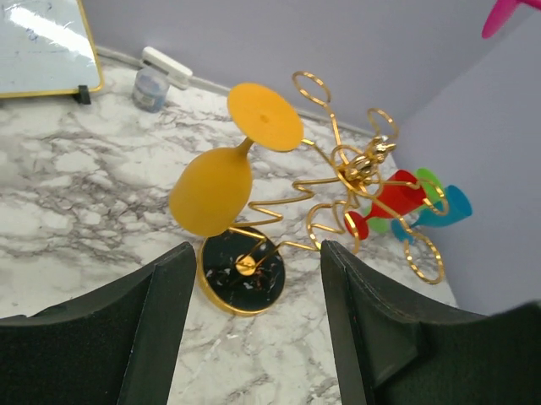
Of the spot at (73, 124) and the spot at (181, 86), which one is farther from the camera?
the spot at (181, 86)
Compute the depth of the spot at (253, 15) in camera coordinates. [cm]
65.5cm
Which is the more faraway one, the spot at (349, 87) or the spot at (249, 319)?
the spot at (349, 87)
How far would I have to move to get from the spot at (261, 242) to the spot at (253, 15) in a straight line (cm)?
45.2cm
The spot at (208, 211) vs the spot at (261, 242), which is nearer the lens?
the spot at (208, 211)
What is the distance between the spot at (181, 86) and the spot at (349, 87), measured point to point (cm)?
43.9cm
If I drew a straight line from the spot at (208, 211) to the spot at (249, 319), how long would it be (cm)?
24.5cm
